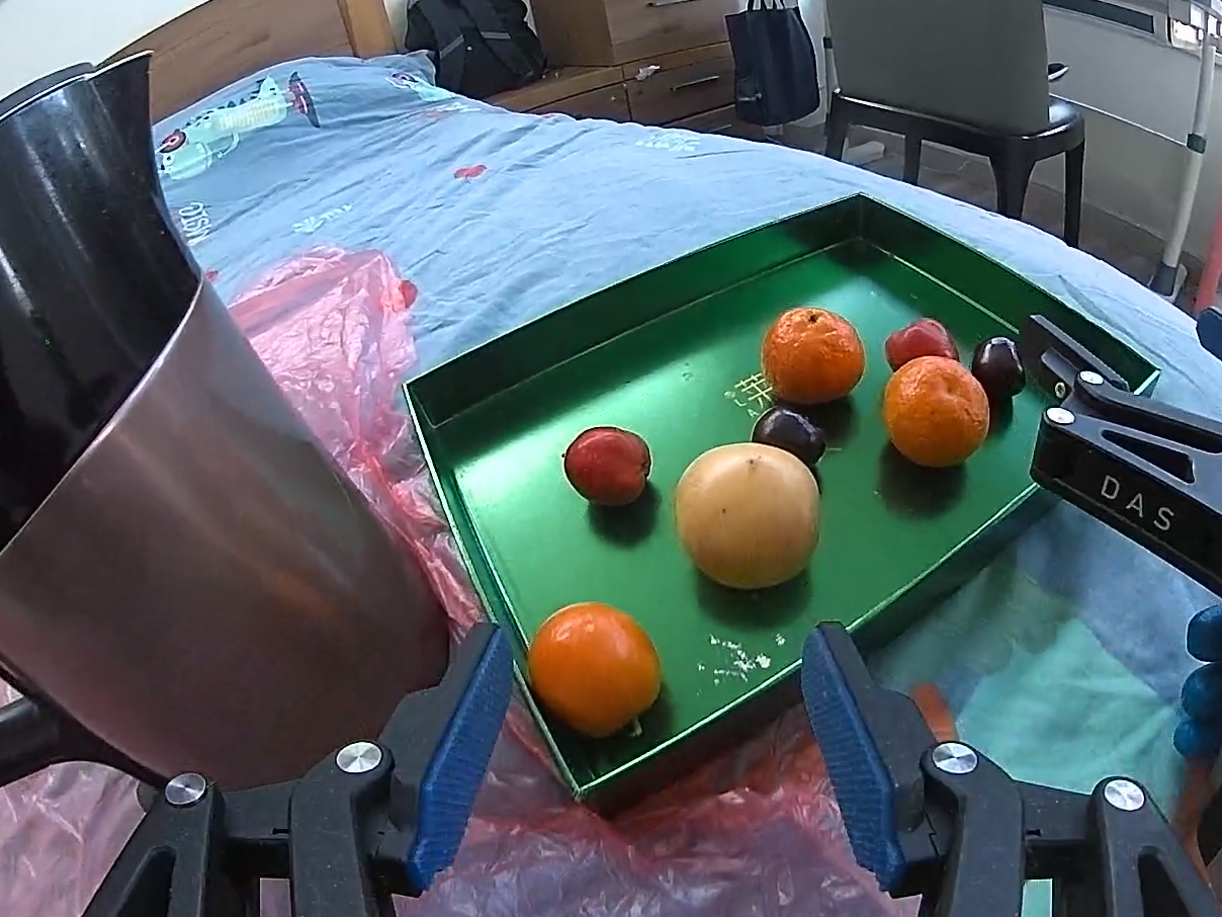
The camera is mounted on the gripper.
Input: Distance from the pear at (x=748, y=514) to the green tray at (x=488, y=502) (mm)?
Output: ~125 millimetres
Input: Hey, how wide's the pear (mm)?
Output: ~49 millimetres
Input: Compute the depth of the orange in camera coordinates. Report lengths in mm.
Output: ~175 millimetres
